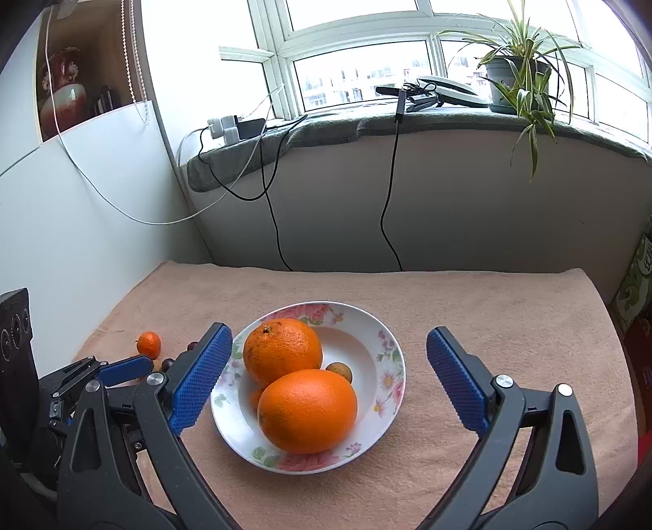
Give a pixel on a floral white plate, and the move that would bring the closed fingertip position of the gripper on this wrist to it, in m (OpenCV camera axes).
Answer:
(391, 347), offset (0.055, 0.042, 0.076)

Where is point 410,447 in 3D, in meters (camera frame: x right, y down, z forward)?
(0.066, 0.151, 0.149)

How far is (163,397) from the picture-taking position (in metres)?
0.060

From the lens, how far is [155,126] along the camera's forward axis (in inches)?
17.33

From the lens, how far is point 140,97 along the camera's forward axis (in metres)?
0.376

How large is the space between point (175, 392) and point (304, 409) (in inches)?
3.71

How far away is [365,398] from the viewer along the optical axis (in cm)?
18.6

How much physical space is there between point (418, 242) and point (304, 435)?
1.256 ft

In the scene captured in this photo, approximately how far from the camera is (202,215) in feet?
1.896

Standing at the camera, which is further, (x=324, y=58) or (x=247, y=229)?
(x=324, y=58)

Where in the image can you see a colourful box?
[636,285]

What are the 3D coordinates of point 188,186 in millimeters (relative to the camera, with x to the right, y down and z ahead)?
(-348, -176, 542)

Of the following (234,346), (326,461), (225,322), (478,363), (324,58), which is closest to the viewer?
(478,363)

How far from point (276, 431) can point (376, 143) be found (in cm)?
39.2

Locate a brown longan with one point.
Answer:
(339,371)

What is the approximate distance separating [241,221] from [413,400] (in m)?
0.488

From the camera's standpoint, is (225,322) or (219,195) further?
(219,195)

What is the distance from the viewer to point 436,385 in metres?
0.189

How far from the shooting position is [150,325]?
0.333 meters

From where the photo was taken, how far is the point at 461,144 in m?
0.324
